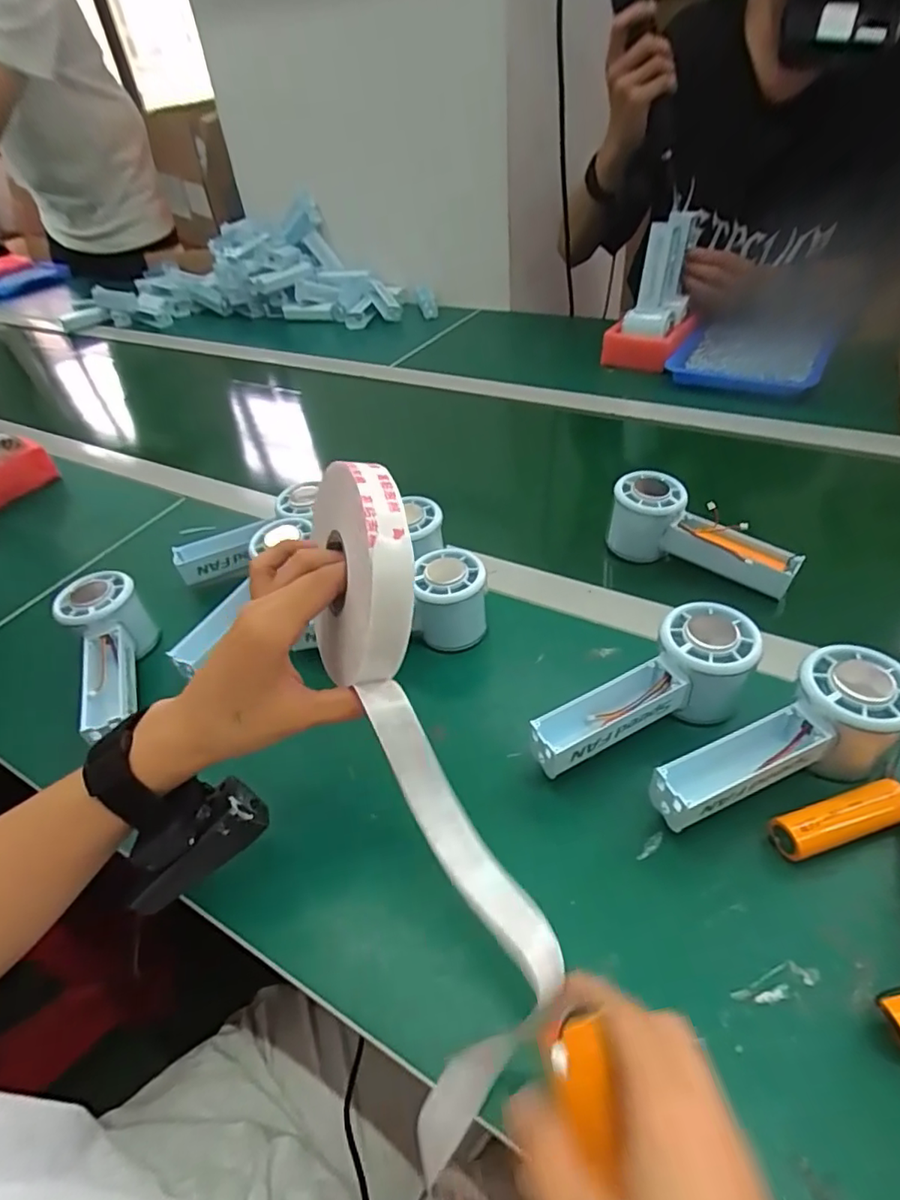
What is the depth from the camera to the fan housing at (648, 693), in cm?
35.4
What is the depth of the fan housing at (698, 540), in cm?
47.1
